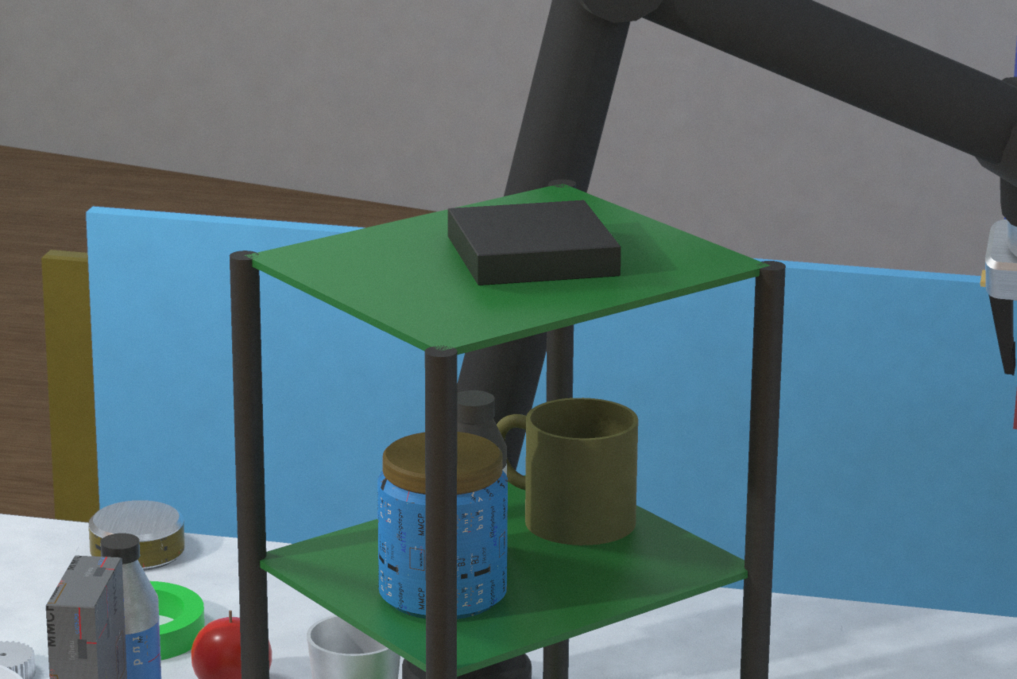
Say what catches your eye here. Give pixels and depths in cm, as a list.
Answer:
- jar (472, 525): 196.4 cm
- can (145, 524): 261.2 cm

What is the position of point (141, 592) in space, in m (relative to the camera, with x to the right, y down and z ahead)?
(-0.284, 0.196, 2.265)

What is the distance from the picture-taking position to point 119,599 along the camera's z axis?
2.214 meters

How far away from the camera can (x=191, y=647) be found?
96.78 inches

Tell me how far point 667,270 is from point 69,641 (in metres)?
0.533

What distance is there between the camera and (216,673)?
2351 mm

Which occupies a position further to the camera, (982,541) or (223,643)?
(982,541)

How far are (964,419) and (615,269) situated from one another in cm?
96.4

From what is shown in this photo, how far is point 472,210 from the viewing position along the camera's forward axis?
2031 mm

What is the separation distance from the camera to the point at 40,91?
6.160 meters

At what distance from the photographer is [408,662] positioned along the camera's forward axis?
236.1 centimetres

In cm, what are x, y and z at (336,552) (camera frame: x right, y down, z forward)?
(-12.3, 15.2, 209.0)

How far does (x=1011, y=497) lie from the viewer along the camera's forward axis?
9.396 feet

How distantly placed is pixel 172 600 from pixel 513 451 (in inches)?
15.43

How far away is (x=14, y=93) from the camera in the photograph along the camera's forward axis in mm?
6191

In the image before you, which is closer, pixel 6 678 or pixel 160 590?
pixel 6 678

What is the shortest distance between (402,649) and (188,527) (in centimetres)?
116.4

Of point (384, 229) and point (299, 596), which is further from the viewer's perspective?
point (299, 596)
